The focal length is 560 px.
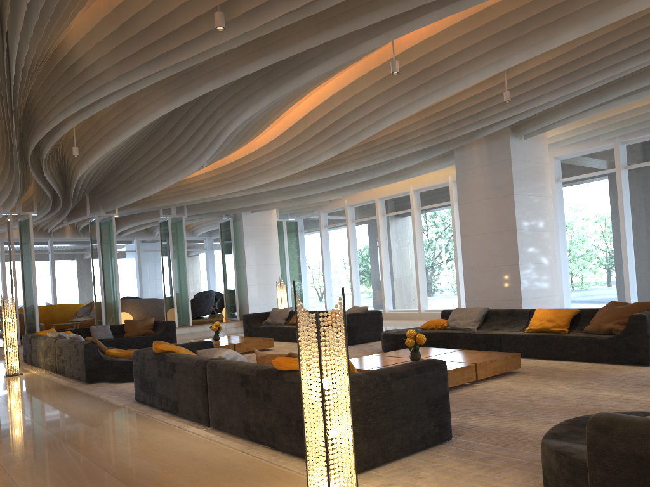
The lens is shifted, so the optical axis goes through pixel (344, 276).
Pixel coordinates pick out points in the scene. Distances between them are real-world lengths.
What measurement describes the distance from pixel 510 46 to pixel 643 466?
544 centimetres

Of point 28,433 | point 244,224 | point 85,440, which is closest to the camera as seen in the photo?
point 85,440

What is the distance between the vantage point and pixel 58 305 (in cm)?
1805

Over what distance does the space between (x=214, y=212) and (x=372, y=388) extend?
14.9 m

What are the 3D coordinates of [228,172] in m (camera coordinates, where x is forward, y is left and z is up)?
(12.86, 2.64, 2.36)

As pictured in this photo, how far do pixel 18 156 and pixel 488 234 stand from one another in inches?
322

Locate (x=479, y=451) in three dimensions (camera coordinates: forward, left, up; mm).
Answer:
(3641, -874, -1139)

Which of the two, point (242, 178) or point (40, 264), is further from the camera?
point (40, 264)

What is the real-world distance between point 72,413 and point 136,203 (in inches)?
403

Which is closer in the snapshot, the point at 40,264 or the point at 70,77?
the point at 70,77

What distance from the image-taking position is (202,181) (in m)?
13.6

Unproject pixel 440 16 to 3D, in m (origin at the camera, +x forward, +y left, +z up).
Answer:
(5.14, -0.87, 2.38)

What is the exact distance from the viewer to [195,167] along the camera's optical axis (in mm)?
10728

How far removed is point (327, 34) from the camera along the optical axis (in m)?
5.42

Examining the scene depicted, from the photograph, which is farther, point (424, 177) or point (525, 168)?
point (424, 177)

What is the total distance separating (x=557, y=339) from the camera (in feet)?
22.6

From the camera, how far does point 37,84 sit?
7.22 meters

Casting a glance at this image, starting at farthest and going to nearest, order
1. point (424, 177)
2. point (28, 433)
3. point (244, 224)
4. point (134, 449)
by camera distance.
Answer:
point (244, 224) > point (424, 177) > point (28, 433) > point (134, 449)

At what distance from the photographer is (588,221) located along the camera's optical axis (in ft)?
38.3

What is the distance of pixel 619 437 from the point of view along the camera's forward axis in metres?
2.06

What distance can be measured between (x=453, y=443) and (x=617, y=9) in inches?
176

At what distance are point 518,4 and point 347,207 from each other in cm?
1170

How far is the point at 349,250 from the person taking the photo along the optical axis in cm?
1728
